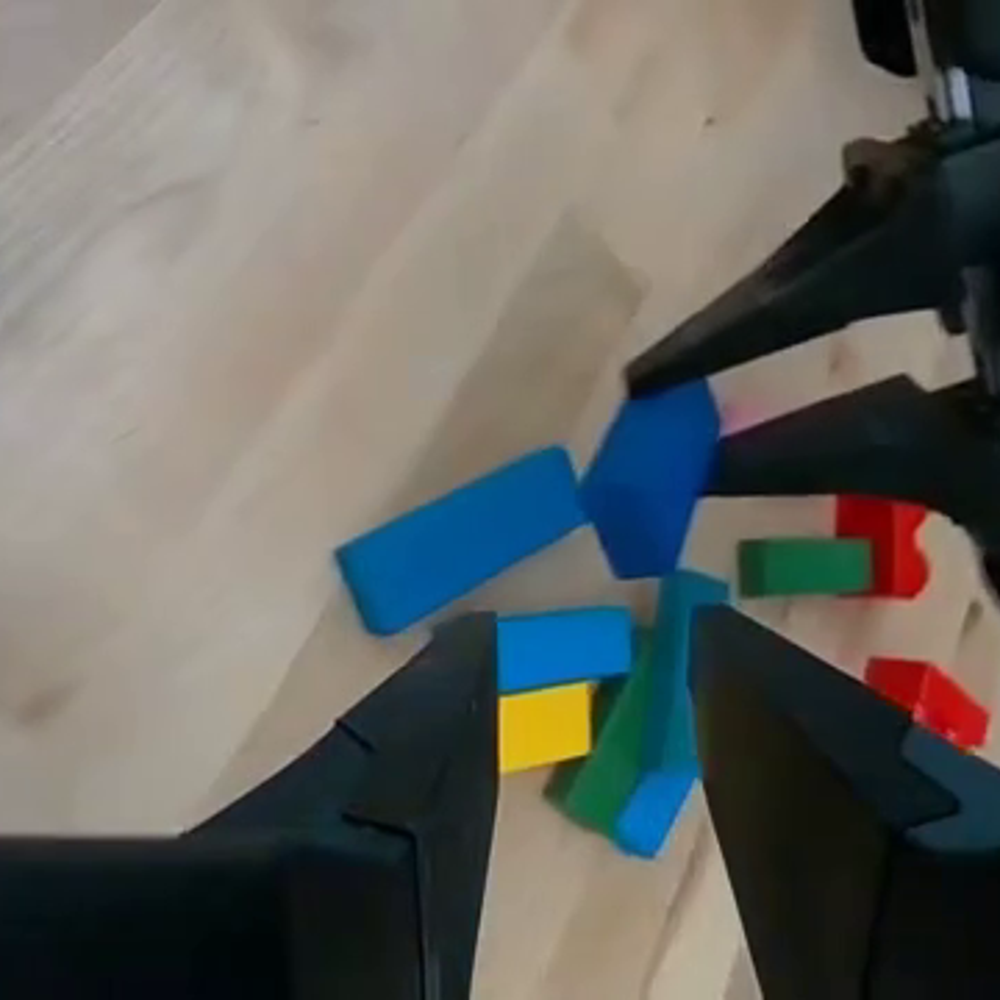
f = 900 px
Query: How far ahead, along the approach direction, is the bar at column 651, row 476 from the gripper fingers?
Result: Estimated 102 millimetres.
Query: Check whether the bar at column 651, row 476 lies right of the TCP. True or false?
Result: True
